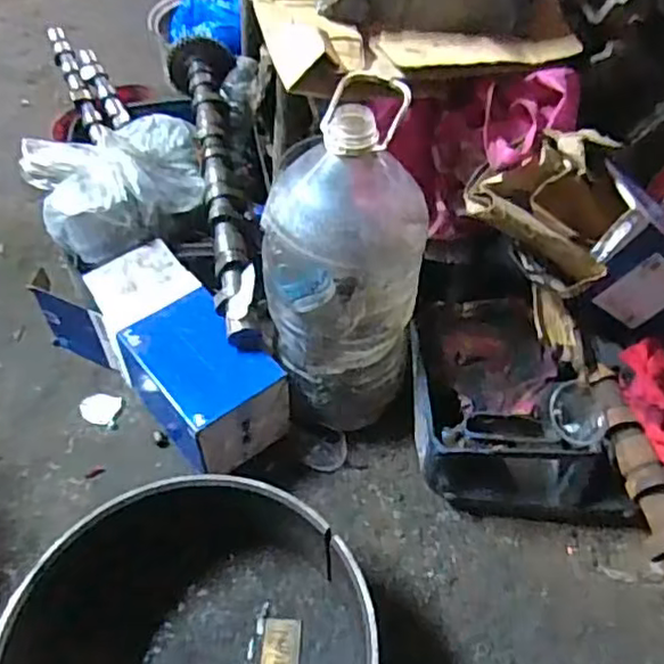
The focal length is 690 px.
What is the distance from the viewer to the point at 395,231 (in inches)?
26.27

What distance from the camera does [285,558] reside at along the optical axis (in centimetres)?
78.4

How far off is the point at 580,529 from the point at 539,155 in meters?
0.428

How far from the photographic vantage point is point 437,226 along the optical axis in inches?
31.34

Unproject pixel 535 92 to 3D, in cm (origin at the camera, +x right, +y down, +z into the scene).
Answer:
(22.0, -25.8, 73.1)

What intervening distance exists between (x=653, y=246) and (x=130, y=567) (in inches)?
25.45

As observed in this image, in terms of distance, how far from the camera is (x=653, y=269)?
29.07 inches

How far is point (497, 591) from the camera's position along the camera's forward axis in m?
0.762

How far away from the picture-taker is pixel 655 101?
0.816 m

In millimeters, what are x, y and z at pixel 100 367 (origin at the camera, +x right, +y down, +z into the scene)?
(-318, 48, 970)

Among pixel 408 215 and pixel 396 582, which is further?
pixel 396 582

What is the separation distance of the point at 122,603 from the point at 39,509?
180mm

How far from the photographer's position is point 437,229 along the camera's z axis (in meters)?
0.797

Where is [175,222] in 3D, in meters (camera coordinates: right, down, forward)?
(-0.208, -0.146, 0.928)

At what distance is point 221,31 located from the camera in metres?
1.125

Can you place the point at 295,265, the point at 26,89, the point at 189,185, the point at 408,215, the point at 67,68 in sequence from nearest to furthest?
the point at 408,215 → the point at 295,265 → the point at 189,185 → the point at 67,68 → the point at 26,89

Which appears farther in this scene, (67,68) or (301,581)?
(67,68)

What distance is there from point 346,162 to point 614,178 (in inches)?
11.43

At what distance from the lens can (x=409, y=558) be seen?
2.570 ft

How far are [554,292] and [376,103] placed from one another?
0.912 ft

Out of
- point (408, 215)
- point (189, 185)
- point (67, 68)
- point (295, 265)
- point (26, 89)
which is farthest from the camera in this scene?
point (26, 89)

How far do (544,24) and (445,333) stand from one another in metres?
0.370

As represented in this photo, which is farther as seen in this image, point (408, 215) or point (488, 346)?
point (488, 346)
